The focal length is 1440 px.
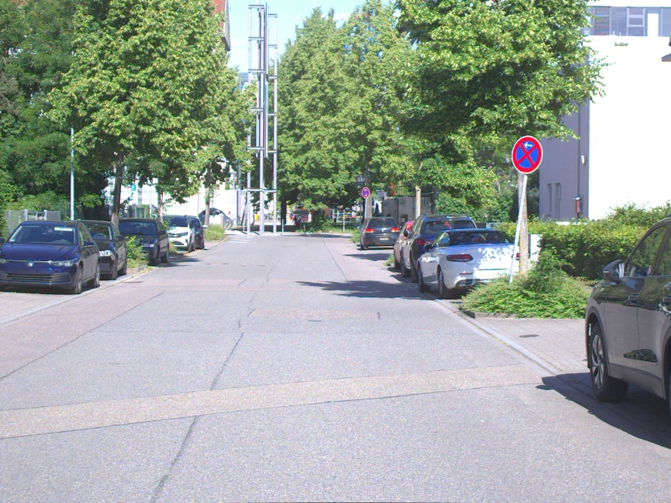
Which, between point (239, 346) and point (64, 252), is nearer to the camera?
point (239, 346)

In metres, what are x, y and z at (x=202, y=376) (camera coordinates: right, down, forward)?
(-1.32, 1.23, 14.27)

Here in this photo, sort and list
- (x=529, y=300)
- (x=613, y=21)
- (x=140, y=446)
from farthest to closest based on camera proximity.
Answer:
(x=613, y=21)
(x=529, y=300)
(x=140, y=446)

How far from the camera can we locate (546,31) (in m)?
23.1

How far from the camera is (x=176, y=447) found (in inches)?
383

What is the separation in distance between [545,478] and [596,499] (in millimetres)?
635

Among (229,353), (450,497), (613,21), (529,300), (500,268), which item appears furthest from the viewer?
(500,268)

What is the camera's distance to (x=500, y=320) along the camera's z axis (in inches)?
887

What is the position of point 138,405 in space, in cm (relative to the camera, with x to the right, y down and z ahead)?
(-164, 127, 1192)

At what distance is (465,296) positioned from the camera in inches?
1143

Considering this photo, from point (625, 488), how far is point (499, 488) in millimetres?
740

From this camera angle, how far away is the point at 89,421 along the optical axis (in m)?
11.0

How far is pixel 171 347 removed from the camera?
1742cm

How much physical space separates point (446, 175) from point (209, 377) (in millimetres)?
32150

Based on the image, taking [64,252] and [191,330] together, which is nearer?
[191,330]

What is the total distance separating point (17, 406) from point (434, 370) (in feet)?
15.9

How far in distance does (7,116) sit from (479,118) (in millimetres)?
36959

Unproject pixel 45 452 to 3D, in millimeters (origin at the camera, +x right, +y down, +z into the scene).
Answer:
(-1920, 1324, 9525)

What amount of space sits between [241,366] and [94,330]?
5.28m

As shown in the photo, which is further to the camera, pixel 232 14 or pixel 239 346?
pixel 232 14

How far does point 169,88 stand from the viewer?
39634 mm

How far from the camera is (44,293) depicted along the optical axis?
28.5m

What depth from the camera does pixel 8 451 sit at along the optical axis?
31.6 feet
